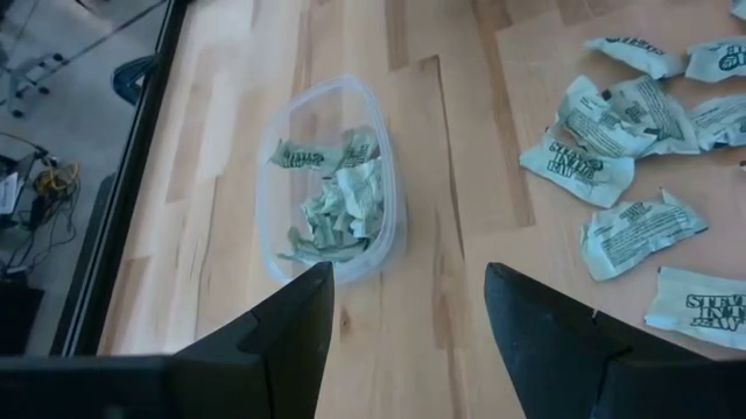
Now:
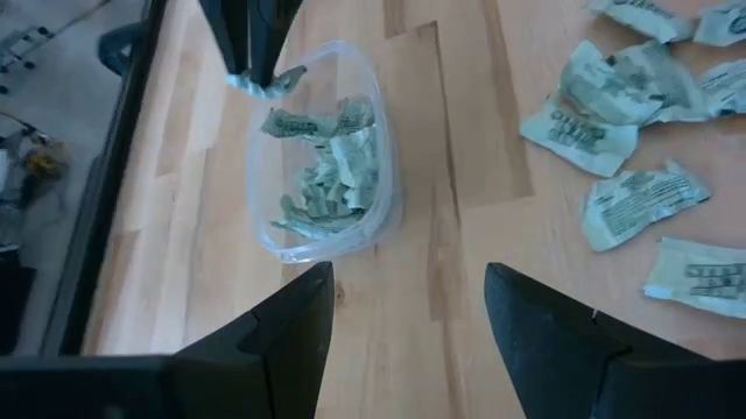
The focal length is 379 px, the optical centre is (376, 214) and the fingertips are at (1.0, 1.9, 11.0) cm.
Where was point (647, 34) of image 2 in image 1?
[640, 70]
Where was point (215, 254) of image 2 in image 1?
[223, 281]
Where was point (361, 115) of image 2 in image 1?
[366, 146]
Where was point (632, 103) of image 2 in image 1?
[628, 136]
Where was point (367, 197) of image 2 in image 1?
[373, 226]
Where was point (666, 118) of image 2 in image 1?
[661, 150]
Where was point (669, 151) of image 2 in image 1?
[666, 183]
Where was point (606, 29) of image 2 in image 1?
[601, 64]
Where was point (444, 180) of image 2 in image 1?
[448, 210]
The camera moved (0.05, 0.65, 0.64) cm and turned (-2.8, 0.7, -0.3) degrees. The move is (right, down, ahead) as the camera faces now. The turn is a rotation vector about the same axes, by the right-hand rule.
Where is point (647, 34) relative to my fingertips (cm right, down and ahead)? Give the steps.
Same point in image 1: (640, 70)
Lens distortion: small
Without the rotation = (640, 70) rotated by (2.8, -0.7, 0.3) degrees = (639, 51)
Parallax in y = 51 - 34 = 17 px
Pixels from centre = 51 - 214 = -163 px
Depth = (focal length * move down - pixels from centre * move ahead) / parallax = (379 * 0.65 - (-163) * 0.64) / 17 = (246.35 - (-104.32)) / 17 = 350.67 / 17 = 20.6 cm
Right of the camera ≈ 14.9 cm
Down from the camera ≈ -10.0 cm
Offset = (right, down, depth) - fingertips = (14.9, -10.0, 20.6) - (1.0, 1.9, 11.0) = (13.9, -11.9, 9.6) cm
Between the fingers? no
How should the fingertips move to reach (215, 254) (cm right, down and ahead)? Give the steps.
Same point in image 1: (223, 281)
Lens distortion: small
Without the rotation = (223, 281) rotated by (2.8, -0.7, 0.3) degrees = (218, 262)
Parallax in y = 262 - 254 = 8 px, too small to triangulate
Depth by eye ≈ 30.2 cm
Right of the camera = (x - centre x) * depth / focal length = (215 - 376) * 30.2 / 379 = -12.8 cm
Down from the camera = (y - centre y) * depth / focal length = (254 - 214) * 30.2 / 379 = 3.2 cm
Offset = (right, down, depth) - fingertips = (-12.8, 3.2, 30.2) - (1.0, 1.9, 11.0) = (-13.8, 1.3, 19.2) cm
Between the fingers? no
